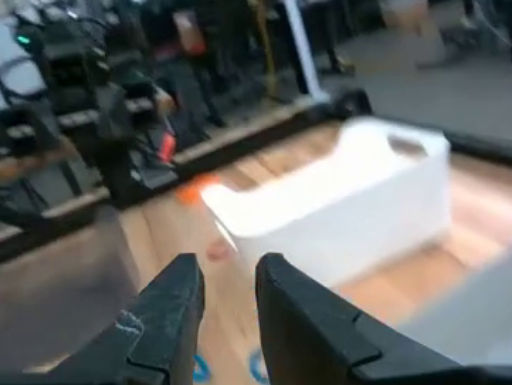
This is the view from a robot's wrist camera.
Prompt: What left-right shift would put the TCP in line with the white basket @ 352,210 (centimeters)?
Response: Right 11.2 cm.

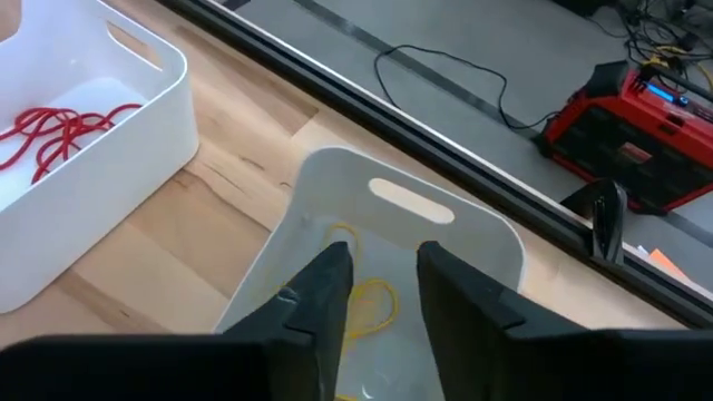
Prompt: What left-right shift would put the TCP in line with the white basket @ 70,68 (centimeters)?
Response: Left 24.2 cm.

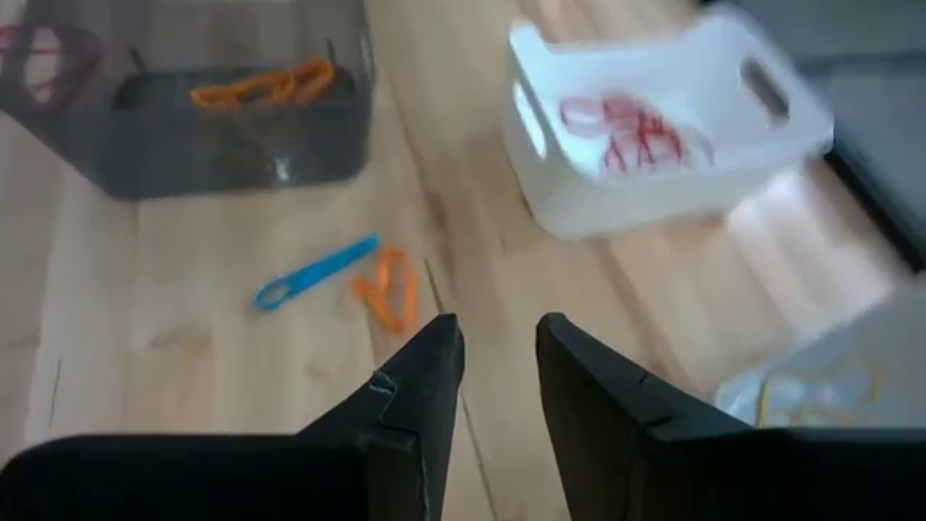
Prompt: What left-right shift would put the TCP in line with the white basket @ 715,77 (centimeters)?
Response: Right 19.4 cm.

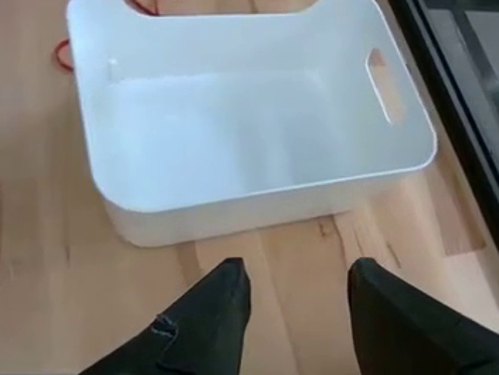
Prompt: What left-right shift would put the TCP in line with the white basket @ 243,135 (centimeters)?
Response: Left 2.6 cm.

